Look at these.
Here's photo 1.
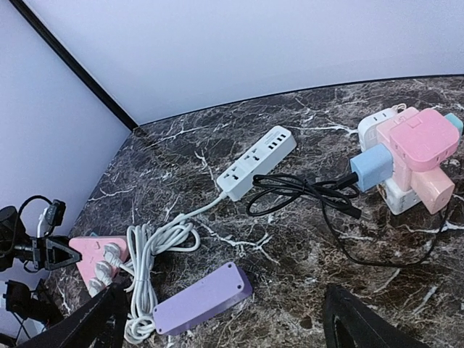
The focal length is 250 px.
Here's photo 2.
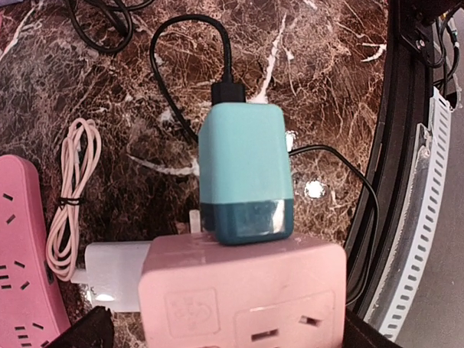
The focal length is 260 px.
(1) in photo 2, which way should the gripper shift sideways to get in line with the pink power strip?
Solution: left
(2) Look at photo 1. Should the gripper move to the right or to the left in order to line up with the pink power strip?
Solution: left
